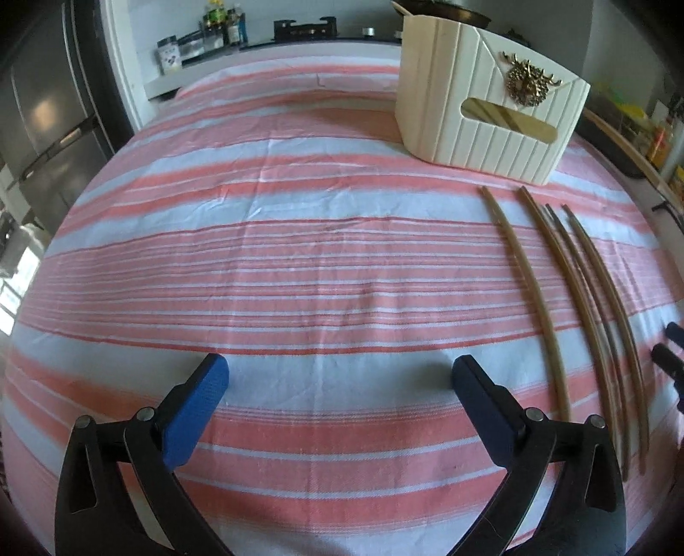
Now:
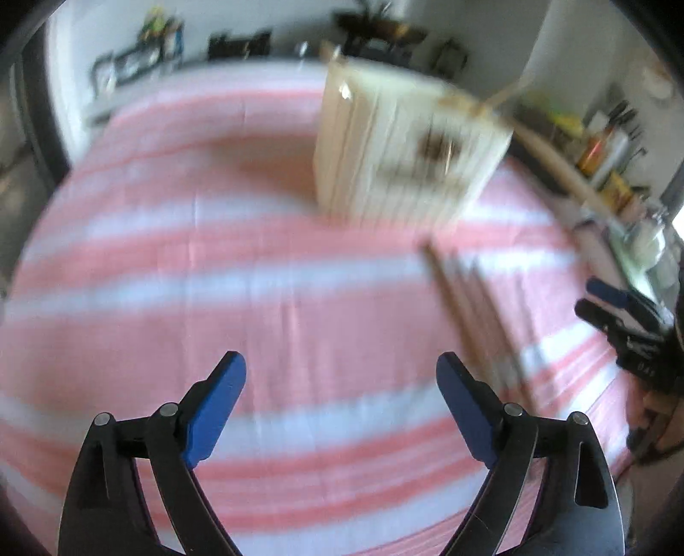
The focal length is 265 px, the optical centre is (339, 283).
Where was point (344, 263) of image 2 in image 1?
[436, 198]
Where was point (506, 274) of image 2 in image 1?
[600, 237]
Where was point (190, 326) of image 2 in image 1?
[251, 246]
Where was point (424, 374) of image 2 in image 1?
[528, 327]
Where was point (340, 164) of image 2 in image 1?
[428, 95]
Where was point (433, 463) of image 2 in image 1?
hidden
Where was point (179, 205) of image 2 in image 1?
[251, 144]
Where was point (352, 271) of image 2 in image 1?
[445, 207]
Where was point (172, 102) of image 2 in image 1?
[242, 72]
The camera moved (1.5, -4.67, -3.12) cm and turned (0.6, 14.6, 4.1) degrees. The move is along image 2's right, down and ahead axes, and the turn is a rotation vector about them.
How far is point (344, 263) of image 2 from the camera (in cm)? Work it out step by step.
Match in image 1: (436, 198)
Lens distortion: too large to triangulate
Estimated depth ≈ 22.2 cm
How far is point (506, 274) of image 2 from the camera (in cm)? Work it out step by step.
Match in image 1: (600, 237)
Lens distortion: too large to triangulate
Estimated depth ≈ 25.7 cm
